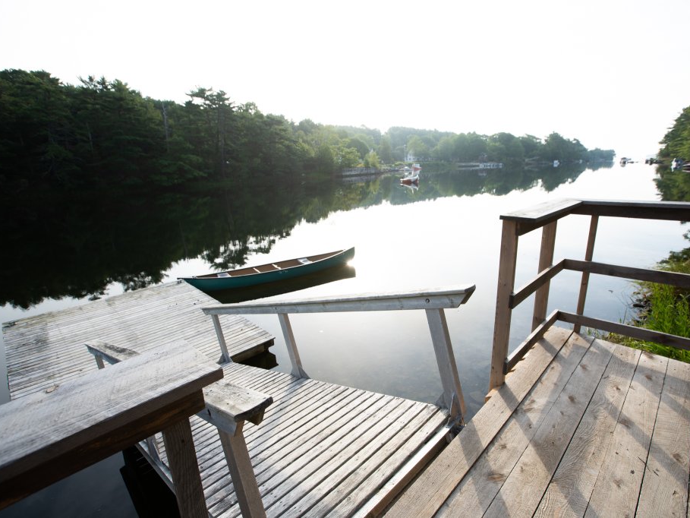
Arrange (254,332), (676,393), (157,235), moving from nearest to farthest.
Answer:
(676,393) < (254,332) < (157,235)

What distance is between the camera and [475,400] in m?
5.43

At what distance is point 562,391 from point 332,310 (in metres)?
1.82

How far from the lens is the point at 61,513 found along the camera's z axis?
408 cm

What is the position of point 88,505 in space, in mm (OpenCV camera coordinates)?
(-2990, 2870, 4184)

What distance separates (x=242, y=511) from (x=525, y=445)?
166 centimetres

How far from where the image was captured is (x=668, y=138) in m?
64.8

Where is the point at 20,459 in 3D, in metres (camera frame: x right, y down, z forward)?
(-0.57, 0.35, 0.63)

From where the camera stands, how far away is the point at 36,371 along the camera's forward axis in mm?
6457

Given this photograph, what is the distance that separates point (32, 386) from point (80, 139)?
36.2 meters

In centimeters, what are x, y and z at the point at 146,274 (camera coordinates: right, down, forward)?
(-800, 61, 1438)

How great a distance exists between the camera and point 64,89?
33944 millimetres

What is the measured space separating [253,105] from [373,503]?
178 ft

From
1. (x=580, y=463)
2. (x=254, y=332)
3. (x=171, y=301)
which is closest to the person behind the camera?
(x=580, y=463)

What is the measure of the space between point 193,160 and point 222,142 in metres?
5.37

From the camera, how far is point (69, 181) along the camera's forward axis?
32.1 meters

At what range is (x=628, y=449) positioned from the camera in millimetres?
2017

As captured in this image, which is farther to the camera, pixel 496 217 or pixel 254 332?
pixel 496 217

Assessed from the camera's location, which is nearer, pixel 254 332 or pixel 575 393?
pixel 575 393

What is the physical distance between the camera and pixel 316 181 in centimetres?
5708

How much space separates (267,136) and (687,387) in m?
49.0

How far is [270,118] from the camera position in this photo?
47.5m
